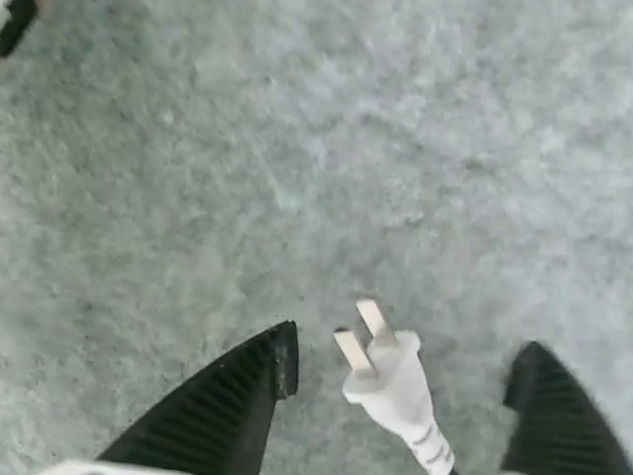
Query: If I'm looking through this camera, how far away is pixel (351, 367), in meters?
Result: It's 0.150 meters away.
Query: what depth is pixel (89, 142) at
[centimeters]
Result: I'd say 13.7 centimeters.
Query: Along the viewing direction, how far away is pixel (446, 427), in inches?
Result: Pixel (446, 427) sits about 6.0 inches away.
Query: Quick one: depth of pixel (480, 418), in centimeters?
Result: The camera is 15.0 centimeters from pixel (480, 418).
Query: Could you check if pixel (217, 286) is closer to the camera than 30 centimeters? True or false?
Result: true
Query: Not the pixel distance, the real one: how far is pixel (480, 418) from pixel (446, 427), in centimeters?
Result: Looks like 1.1 centimeters.
